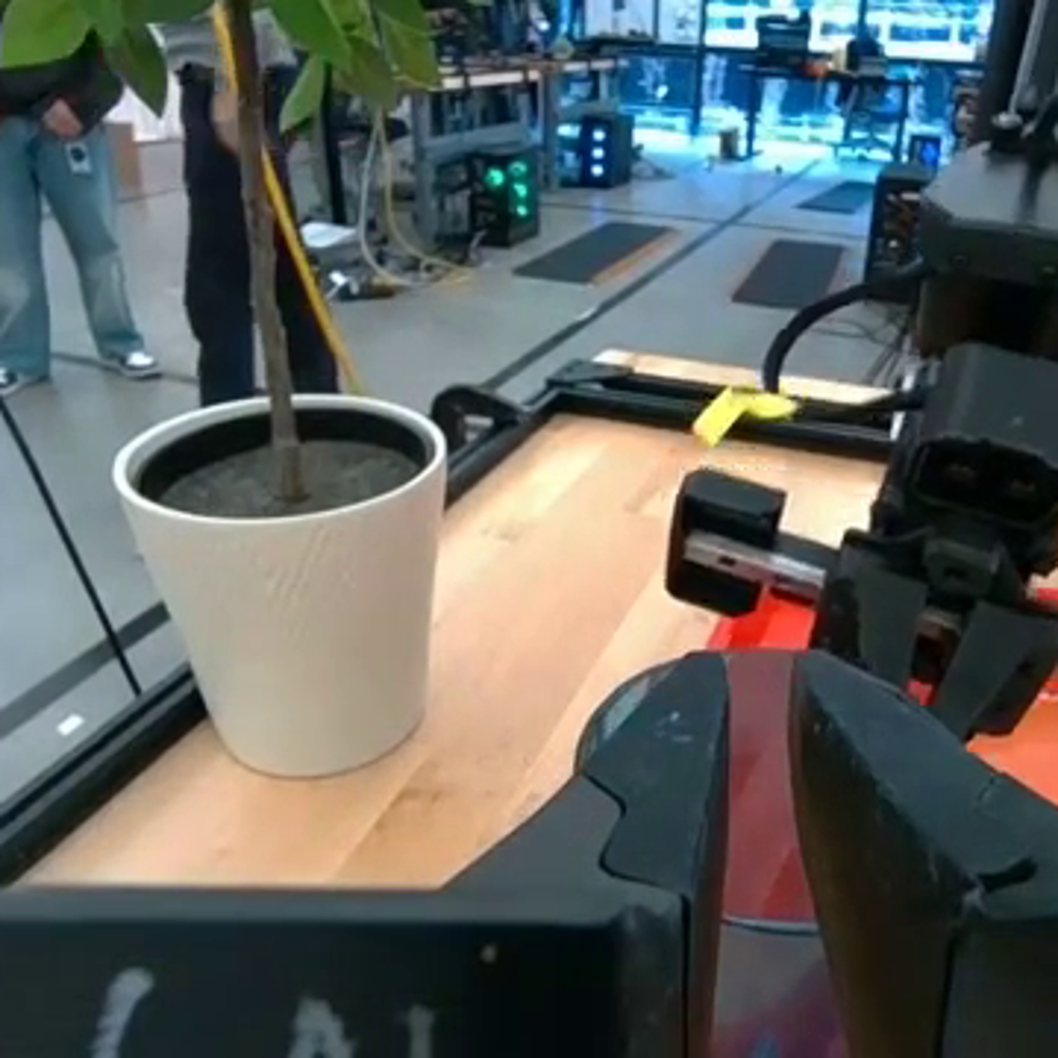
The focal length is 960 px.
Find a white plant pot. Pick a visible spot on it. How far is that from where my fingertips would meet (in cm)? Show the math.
Where the fingertips would meet: pixel (757, 705), depth ~ 11.0 cm
White plant pot: pixel (289, 583), depth ~ 36.3 cm
Ahead = object depth - fingertip depth = 36.3 - 11.0 = 25.3 cm
Right of the fingertips ~ -15.5 cm
Down from the fingertips ~ -0.2 cm
Total distance = sqrt(ahead**2 + right**2 + down**2) = sqrt(25.3**2 + (-15.5)**2 + (-0.2)**2) = 29.7 cm
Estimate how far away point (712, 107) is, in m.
5.788
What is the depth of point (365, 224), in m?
4.259
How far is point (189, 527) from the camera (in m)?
0.347
